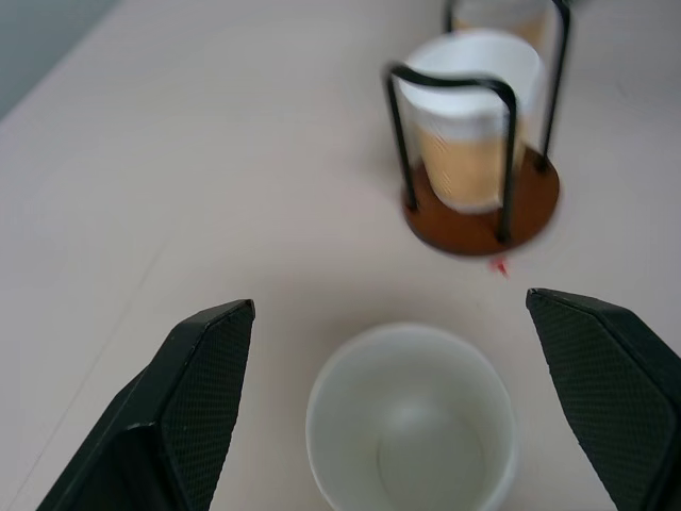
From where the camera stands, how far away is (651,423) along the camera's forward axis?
6.3 cm

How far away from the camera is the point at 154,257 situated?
339 mm

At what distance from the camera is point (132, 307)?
1.042ft

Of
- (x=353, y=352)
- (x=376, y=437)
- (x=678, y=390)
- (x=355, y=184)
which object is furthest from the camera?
(x=355, y=184)

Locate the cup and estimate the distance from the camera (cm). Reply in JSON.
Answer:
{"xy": [409, 421], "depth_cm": 22.6}

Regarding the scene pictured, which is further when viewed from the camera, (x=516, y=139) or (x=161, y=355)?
(x=516, y=139)

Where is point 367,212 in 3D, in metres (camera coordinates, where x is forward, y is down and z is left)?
(0.309, -0.033, -0.020)

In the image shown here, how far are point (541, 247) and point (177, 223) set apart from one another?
0.280 metres

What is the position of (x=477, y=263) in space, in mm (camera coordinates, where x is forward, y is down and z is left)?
(270, 4, -88)

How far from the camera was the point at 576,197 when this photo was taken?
277 mm

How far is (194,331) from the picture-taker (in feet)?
0.253

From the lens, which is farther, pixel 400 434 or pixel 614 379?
pixel 400 434

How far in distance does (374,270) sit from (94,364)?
0.212 m

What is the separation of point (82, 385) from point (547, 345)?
309 mm

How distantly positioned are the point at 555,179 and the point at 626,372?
0.241m

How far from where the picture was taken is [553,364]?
9.5 cm

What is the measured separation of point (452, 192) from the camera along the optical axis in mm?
263

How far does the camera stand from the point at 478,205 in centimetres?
26.7
